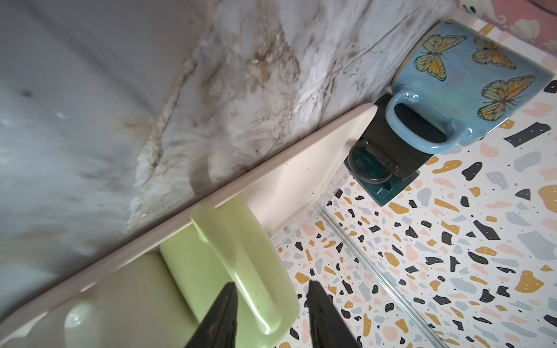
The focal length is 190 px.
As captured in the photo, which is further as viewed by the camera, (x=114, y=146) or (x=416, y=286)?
(x=416, y=286)

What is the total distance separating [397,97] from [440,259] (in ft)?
2.110

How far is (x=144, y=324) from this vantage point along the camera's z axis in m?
0.124

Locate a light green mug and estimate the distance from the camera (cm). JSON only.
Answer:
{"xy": [193, 271], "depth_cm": 14.1}

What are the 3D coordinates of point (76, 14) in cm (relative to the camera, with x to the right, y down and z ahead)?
(-5.2, -4.2, 5.2)

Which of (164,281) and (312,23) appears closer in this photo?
(312,23)

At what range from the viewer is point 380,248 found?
32.49 inches

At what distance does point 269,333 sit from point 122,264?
0.101 meters

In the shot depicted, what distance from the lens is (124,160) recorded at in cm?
9.0

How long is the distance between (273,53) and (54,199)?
0.382 feet

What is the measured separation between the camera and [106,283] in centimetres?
12.4

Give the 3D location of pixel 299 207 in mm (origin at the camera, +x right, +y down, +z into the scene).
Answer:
(56, 53, 453)

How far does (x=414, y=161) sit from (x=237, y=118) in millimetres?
253

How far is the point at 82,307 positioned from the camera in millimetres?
112

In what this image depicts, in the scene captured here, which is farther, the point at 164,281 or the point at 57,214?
the point at 164,281

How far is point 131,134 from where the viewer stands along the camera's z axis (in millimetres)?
83

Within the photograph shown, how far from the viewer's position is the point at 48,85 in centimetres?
5.7

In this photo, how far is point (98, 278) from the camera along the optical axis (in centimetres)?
11.6
